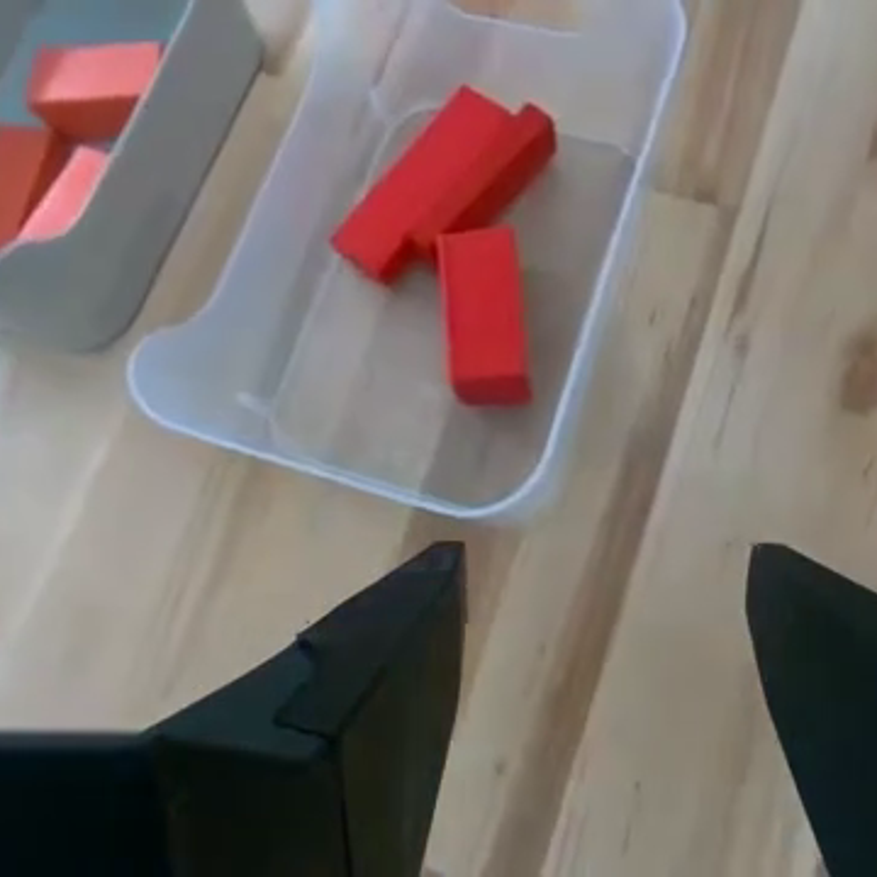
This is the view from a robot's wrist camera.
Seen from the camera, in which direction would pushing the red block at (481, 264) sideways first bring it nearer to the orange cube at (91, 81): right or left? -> left
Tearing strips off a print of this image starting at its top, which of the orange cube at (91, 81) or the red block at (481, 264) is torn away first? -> the orange cube
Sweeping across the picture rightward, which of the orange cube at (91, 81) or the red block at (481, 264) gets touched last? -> the red block
